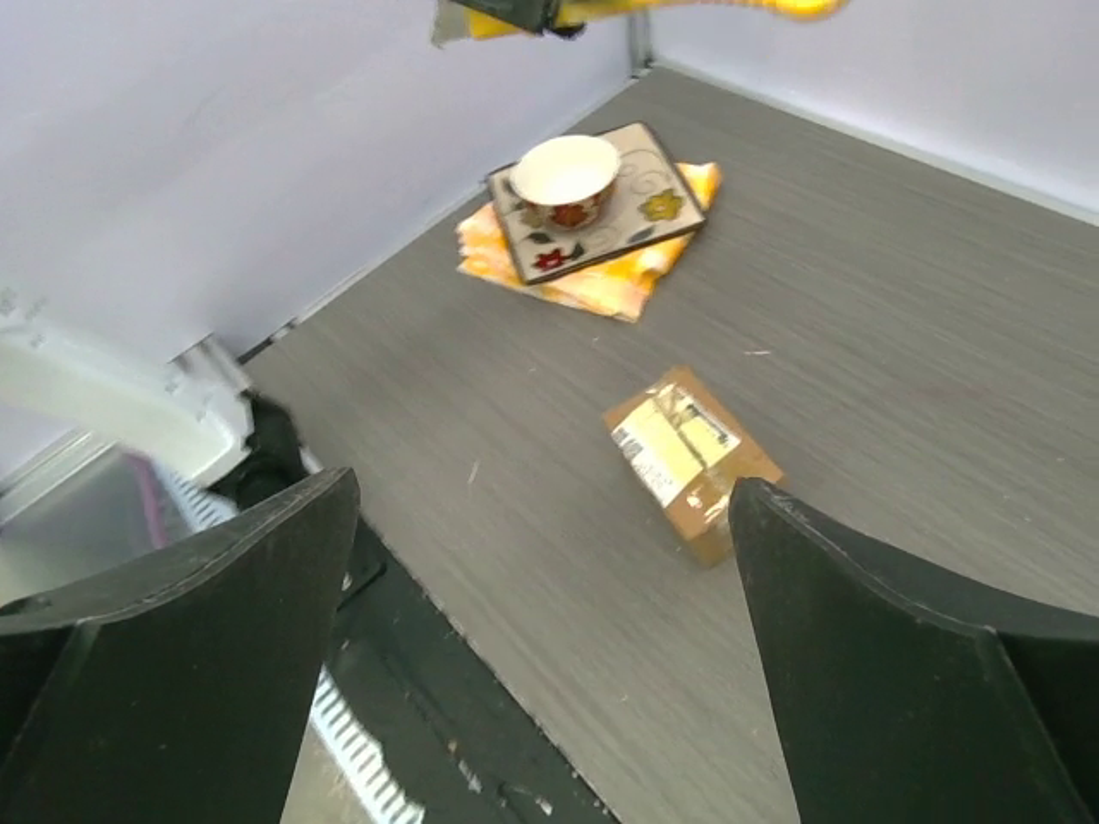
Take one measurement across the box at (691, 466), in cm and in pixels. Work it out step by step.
Actual size ≈ 8.1 cm
Endpoints: (652, 495), (743, 429)
Size in the image = √((743 - 652)² + (495 - 429)²) = 112 px
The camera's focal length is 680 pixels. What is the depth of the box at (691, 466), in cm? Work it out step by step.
Depth = focal length · actual size / size in the image = 680 · 8.1 / 112 = 49.2 cm
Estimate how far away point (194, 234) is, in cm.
71.7
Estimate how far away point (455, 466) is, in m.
0.63
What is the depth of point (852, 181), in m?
0.74
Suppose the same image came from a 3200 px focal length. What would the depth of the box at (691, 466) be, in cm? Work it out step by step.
Depth = focal length · actual size / size in the image = 3200 · 8.1 / 112 = 231.4 cm
